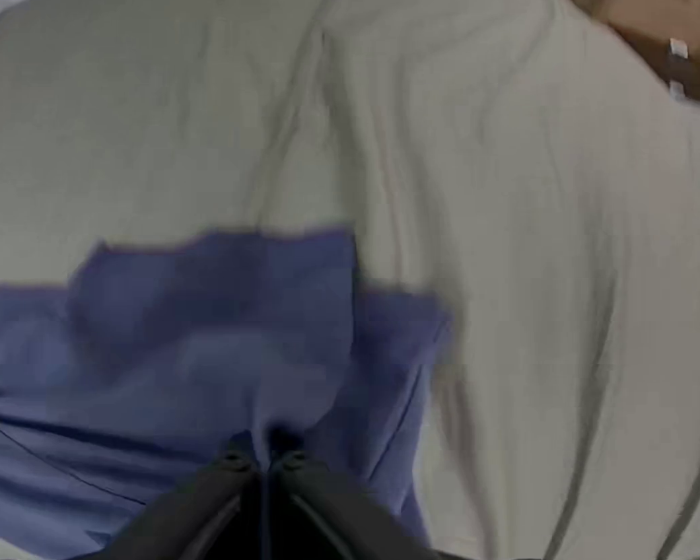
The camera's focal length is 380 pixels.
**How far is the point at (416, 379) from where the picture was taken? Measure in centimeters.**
17.2 cm

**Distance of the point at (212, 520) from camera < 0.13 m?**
Yes

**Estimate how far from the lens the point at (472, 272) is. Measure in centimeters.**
21.5 cm

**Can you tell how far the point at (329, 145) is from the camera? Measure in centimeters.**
25.4 cm

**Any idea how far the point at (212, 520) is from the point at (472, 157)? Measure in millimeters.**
259 mm

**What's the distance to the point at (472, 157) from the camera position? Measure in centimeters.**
25.5 cm

